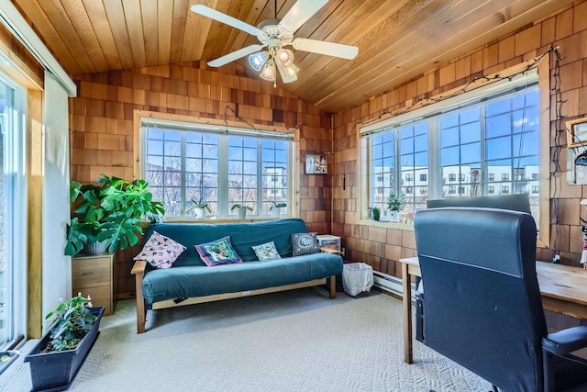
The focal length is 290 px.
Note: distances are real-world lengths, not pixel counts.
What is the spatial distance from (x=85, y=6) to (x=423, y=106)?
3154 millimetres

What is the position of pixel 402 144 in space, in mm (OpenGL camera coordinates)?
(1332, 629, -3549)

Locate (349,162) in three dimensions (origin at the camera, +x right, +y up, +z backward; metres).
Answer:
(0.82, 0.48, -4.23)

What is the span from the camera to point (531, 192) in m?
2.37

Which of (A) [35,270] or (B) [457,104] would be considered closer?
(A) [35,270]

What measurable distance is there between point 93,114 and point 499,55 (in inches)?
161

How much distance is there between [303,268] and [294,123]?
2224 mm

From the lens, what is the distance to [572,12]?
2.04m

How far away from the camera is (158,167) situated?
3609 millimetres

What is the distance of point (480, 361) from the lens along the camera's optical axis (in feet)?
4.01

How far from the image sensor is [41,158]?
2293mm

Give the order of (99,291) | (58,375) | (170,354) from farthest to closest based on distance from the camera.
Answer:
(99,291) → (170,354) → (58,375)

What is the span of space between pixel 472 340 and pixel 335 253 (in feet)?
7.48

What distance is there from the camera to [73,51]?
107 inches

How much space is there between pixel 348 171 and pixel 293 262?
1.75 m

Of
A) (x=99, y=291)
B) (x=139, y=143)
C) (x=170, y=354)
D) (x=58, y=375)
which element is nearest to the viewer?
(x=58, y=375)

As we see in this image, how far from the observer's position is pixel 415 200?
3352 millimetres

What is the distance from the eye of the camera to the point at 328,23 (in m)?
2.65

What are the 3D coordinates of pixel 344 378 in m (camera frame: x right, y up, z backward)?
(0.33, -1.19, -1.89)

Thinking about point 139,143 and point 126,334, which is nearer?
point 126,334

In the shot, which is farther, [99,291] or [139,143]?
[139,143]

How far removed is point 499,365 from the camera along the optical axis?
3.78 ft

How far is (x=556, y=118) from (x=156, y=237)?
3.70 metres
